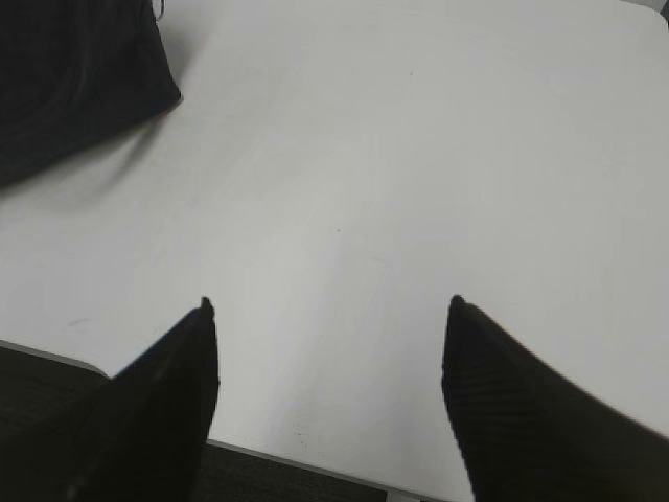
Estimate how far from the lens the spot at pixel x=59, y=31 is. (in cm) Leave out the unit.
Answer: 32.1
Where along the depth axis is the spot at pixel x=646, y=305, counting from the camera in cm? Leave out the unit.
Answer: 39.2
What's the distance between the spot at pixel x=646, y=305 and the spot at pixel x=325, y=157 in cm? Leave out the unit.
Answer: 27.8
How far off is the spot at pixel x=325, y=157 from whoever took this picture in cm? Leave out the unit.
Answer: 44.7
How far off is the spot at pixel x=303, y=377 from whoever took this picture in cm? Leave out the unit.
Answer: 33.8
